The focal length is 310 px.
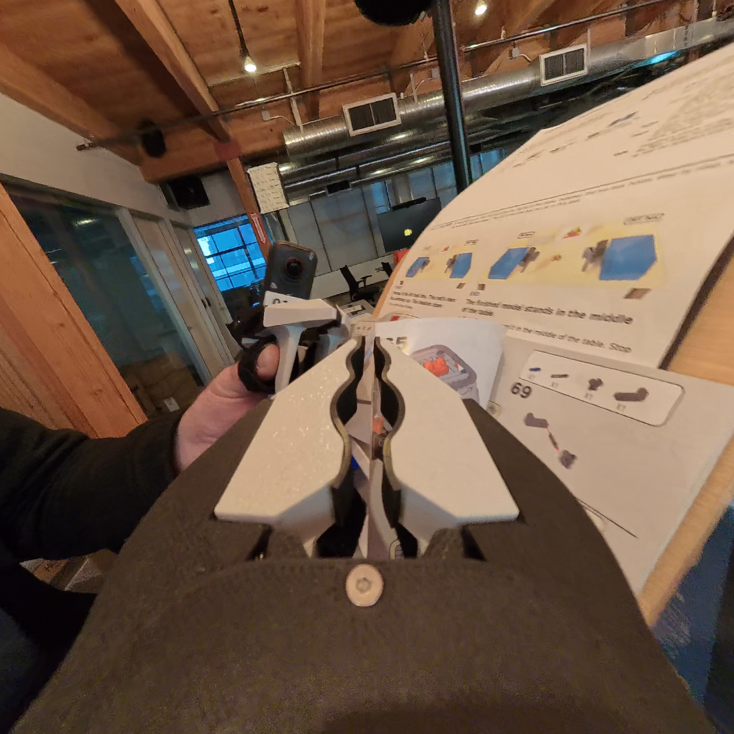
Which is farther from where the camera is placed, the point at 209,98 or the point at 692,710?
the point at 209,98

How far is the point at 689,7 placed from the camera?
4290 millimetres

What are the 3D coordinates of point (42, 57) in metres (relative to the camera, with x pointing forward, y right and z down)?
(2.675, -2.726, -2.607)

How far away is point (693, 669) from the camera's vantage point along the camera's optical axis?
0.502 ft

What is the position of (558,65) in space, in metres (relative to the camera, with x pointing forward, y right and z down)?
(4.109, 2.512, -3.946)

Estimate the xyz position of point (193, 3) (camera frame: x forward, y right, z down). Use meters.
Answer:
(2.590, -1.410, -2.972)

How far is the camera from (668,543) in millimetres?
110

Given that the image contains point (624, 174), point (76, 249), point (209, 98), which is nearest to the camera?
point (624, 174)

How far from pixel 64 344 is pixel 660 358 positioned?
2.867ft

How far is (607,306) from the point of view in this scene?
0.516 ft

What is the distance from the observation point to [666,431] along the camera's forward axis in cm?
11.9

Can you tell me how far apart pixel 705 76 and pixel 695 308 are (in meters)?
0.201

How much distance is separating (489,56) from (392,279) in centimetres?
590.9

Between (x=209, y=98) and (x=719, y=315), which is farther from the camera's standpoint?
(x=209, y=98)

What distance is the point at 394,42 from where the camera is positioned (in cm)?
379.9

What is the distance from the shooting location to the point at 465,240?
289mm

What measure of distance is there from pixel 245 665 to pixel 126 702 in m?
0.014

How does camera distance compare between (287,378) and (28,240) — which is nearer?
(287,378)

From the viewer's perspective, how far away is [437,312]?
279 millimetres

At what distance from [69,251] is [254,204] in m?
2.543

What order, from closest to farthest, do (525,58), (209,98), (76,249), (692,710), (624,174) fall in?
(692,710) < (624,174) < (76,249) < (209,98) < (525,58)

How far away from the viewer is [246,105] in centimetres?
329.1

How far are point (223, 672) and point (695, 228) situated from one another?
0.707ft
